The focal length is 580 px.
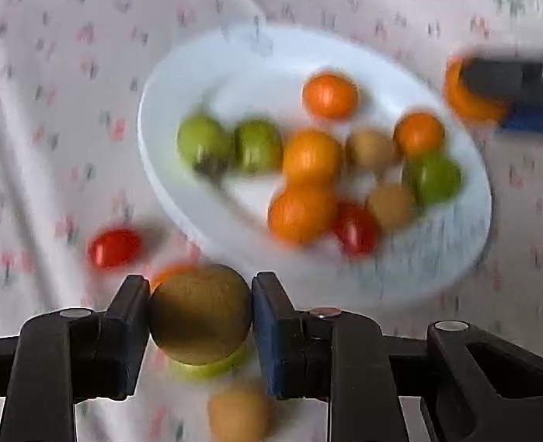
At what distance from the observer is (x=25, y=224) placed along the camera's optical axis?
0.804 feet

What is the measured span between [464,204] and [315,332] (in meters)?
0.232

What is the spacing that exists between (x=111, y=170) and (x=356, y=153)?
12.8cm

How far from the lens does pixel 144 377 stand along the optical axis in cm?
22.1

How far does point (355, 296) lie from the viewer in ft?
0.849

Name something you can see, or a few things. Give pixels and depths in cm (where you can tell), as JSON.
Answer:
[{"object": "cherry tomato", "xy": [116, 247], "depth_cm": 23.8}, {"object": "green fruit", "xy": [204, 367]}, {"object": "white plate", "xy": [259, 54], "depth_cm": 35.2}, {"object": "brown kiwi", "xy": [200, 314], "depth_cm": 14.5}]

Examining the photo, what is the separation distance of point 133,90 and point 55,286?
0.435 feet

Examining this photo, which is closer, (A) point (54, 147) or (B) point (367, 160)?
(A) point (54, 147)

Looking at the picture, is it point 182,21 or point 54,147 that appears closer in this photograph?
point 54,147

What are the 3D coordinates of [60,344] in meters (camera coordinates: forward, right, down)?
(0.091, -0.035, 0.021)

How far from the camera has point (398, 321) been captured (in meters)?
0.269

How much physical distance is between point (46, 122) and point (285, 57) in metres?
0.157

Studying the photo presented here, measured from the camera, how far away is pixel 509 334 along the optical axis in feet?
0.925

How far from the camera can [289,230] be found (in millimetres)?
261

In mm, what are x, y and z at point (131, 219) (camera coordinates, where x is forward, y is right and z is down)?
(264, -65, 0)

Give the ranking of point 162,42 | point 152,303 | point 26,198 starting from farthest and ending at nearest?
point 162,42, point 26,198, point 152,303

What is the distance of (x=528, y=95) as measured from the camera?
18.9cm

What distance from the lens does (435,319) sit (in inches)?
10.89
